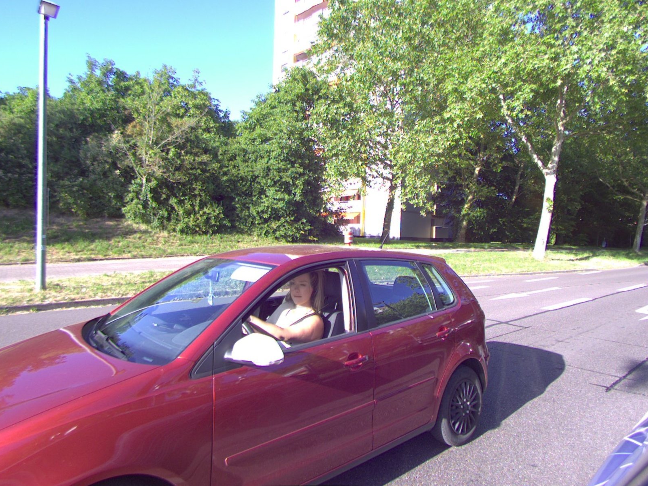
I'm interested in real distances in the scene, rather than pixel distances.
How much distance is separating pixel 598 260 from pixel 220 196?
2410 cm

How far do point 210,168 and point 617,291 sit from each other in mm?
17814

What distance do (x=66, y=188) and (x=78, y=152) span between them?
288 centimetres

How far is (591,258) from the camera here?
85.8ft

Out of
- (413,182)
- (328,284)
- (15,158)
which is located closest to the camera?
(328,284)

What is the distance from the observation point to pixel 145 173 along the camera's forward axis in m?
19.0

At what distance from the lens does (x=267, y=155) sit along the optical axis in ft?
75.7

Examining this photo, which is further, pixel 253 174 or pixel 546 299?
pixel 253 174

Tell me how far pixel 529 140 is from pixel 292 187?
44.3ft

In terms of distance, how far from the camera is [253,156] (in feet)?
75.2

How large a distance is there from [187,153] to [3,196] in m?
7.96

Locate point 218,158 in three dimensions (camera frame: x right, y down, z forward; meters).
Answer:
(-5.91, -4.49, 22.14)

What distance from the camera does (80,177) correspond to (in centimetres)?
1815

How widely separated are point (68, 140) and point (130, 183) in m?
4.20

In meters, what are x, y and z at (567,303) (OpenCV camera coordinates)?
(5.90, 1.41, 9.94)

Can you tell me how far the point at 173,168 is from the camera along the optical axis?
20133mm

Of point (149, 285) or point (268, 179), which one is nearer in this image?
point (149, 285)

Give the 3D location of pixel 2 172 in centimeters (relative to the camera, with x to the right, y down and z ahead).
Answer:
(-1409, -298, 1723)

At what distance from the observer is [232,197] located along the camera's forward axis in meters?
22.8

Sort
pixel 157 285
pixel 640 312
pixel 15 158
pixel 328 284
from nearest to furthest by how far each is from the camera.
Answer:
pixel 157 285 < pixel 328 284 < pixel 640 312 < pixel 15 158

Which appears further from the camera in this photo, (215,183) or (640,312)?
(215,183)

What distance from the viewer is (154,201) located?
19.1m

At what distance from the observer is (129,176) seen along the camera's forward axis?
2002 centimetres
